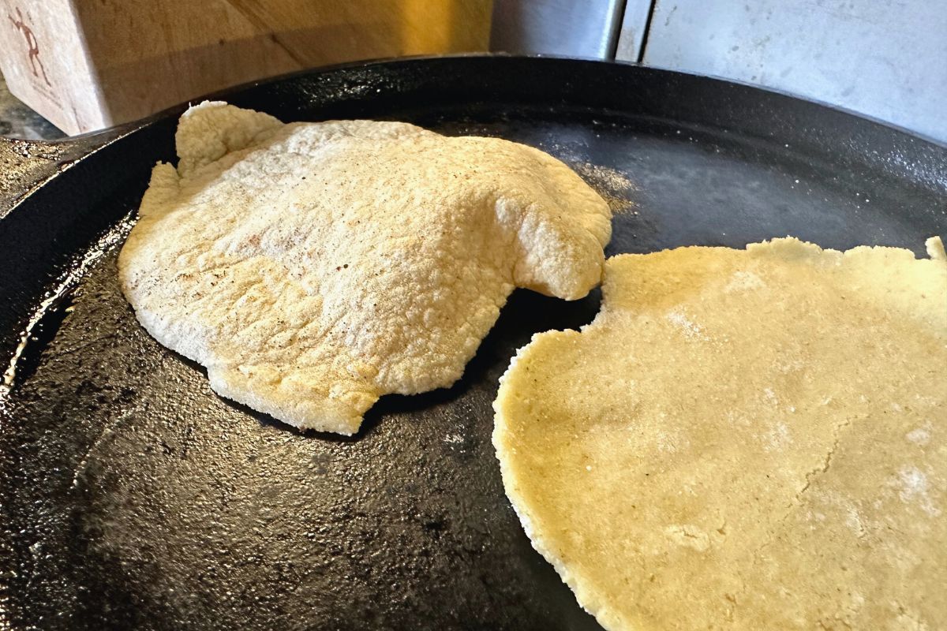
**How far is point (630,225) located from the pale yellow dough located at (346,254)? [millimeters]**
Somewhere around 111 mm.

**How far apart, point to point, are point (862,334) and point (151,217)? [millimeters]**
Around 229 mm.

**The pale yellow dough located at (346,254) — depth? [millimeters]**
The depth is 269 mm.

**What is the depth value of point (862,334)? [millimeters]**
It's roughly 273 mm from the lens.

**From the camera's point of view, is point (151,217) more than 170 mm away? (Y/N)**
Y

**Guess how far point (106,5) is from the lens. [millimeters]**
It's 324 mm away.

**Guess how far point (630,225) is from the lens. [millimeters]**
Estimated at 324 mm.

